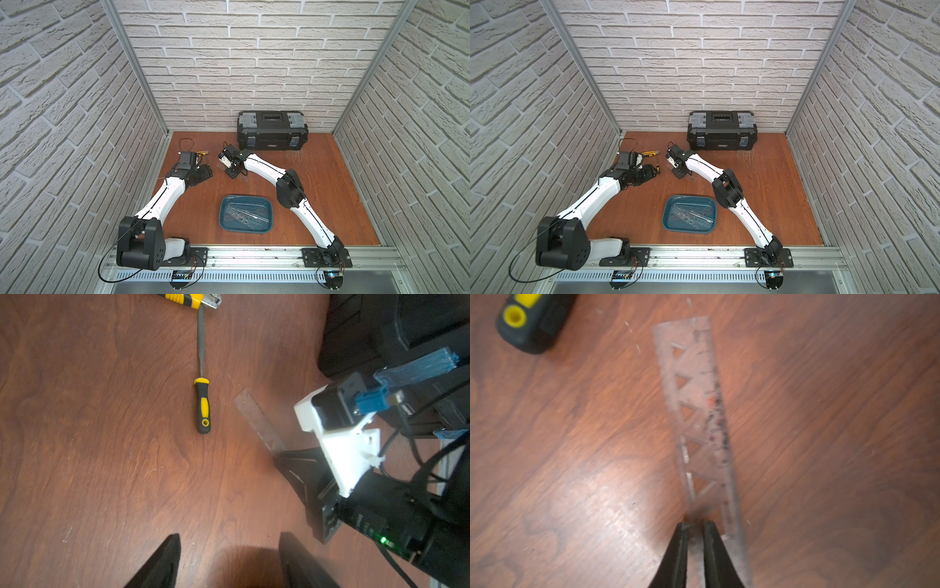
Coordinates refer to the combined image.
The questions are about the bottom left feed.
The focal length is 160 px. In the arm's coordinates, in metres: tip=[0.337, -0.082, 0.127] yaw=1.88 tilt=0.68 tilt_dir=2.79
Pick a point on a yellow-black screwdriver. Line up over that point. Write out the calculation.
Yellow-black screwdriver: pixel (202, 408)
Where the gripper would land: (189, 492)
Error right in the picture: about 0.010 m
Error up in the picture: about 0.092 m
Picture right, in the arm's axes = (cos(yaw), sin(yaw)) = (cos(1.88), sin(1.88)) = (-0.304, 0.953)
Picture up, in the arm's axes = (-sin(yaw), cos(yaw)) = (-0.953, -0.304)
Move = error right * picture right + error up * picture up = 0.010 * (-0.304, 0.953) + 0.092 * (-0.953, -0.304) = (-0.091, -0.018) m
Goal = tip + move = (0.337, -0.082) + (-0.091, -0.018) = (0.246, -0.100) m
Length of the move = sqrt((-0.091)^2 + (-0.018)^2) = 0.093 m
Already lined up (within 0.02 m)? 0.093 >= 0.02, so no
